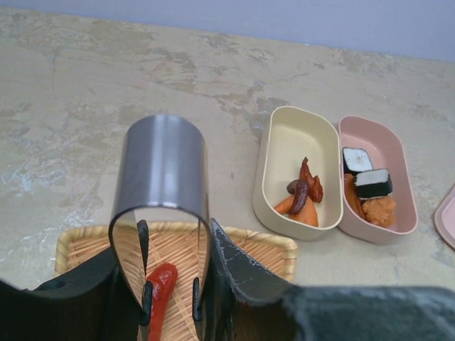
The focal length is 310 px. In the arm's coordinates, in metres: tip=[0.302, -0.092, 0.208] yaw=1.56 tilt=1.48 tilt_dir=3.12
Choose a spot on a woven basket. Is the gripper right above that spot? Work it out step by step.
Woven basket: pixel (84, 241)
Where the gripper would land: (151, 311)
Offset right in the picture ≈ -0.071 m
Offset up in the picture ≈ 0.050 m
Picture right, in the arm's axes = (cos(yaw), sin(yaw)) = (cos(1.56), sin(1.56)) = (0.011, 1.000)
Picture up, in the arm's axes = (-sin(yaw), cos(yaw)) = (-1.000, 0.011)
Move = offset right × picture right + offset up × picture up = -0.071 × (0.011, 1.000) + 0.050 × (-1.000, 0.011) = (-0.051, -0.070) m
Target = tip + move = (0.302, -0.092) + (-0.051, -0.070) = (0.251, -0.162) m
Length of the move = √((-0.051)² + (-0.070)²) = 0.087 m
Lined up (within 0.02 m)? 0.087 ≥ 0.02, so no
